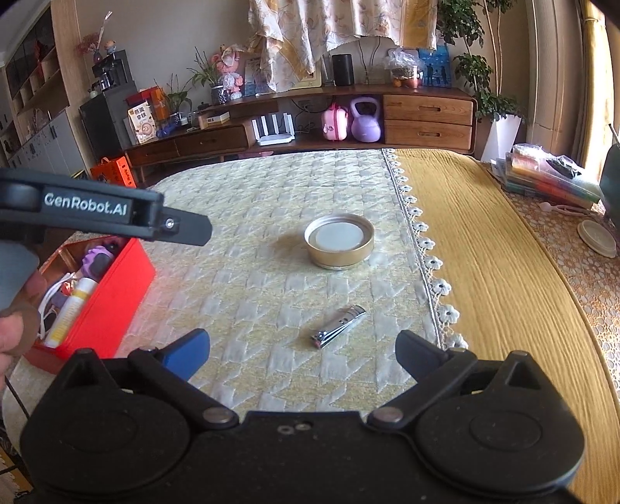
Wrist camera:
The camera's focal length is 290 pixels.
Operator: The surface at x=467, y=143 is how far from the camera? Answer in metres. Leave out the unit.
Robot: 1.31
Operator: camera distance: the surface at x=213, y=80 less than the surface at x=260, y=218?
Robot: nope
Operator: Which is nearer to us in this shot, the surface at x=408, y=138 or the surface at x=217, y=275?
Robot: surface at x=217, y=275
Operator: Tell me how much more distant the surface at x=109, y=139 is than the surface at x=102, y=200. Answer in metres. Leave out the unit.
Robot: 1.78
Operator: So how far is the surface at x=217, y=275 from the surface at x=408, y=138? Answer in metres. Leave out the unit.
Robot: 1.45
